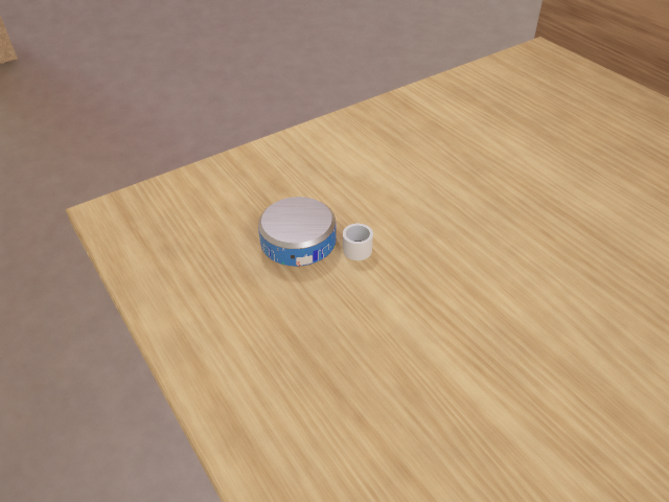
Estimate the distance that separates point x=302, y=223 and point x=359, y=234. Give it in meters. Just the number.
0.066
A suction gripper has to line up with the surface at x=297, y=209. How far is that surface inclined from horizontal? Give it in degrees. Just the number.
0
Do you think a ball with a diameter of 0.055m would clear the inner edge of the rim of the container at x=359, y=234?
No.
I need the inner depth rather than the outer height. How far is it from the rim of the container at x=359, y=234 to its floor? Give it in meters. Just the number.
0.022
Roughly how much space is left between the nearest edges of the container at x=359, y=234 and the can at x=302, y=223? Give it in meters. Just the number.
0.009
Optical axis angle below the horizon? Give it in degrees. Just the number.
44
